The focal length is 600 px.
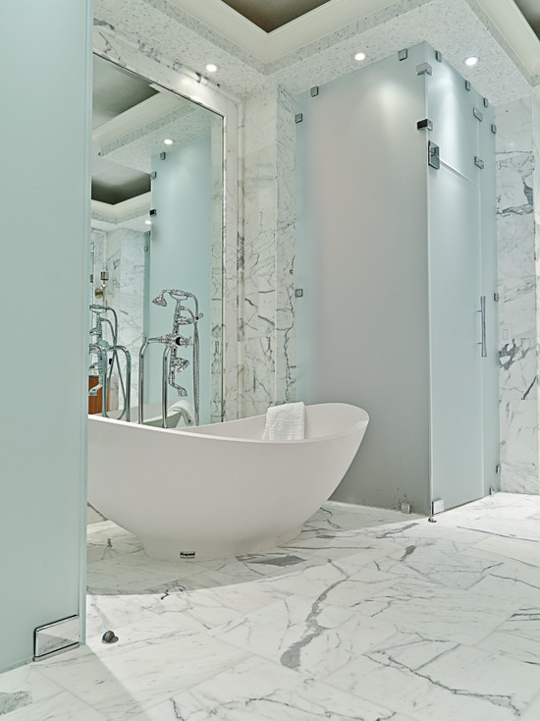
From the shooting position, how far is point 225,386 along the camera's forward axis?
3525 mm

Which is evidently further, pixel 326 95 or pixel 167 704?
pixel 326 95

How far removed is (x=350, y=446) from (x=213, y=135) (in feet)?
6.92

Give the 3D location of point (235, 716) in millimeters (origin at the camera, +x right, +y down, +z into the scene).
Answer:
(-72, 737, 1233)

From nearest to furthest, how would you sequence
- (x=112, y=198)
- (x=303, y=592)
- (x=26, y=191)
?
(x=26, y=191) < (x=303, y=592) < (x=112, y=198)

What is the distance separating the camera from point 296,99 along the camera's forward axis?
12.3 ft

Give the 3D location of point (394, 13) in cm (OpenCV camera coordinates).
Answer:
(62, -174, 298)

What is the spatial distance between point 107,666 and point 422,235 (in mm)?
2489

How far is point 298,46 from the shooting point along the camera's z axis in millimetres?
3373

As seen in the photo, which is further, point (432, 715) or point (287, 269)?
point (287, 269)

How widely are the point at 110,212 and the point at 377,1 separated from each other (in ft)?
5.70

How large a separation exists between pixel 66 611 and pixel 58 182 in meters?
1.11

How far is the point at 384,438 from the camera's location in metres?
3.24

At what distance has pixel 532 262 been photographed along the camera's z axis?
3.76 m

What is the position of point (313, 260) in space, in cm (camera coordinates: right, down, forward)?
(26, -60, 358)

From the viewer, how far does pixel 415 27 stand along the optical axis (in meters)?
3.05

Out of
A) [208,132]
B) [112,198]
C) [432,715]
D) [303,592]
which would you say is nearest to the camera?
[432,715]

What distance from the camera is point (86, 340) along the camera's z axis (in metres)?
1.62

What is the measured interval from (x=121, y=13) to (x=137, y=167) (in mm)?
714

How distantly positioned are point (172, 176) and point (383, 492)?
82.5 inches

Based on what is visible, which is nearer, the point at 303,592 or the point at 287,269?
the point at 303,592

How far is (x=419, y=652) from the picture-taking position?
1.53 m

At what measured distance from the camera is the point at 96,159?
2908mm
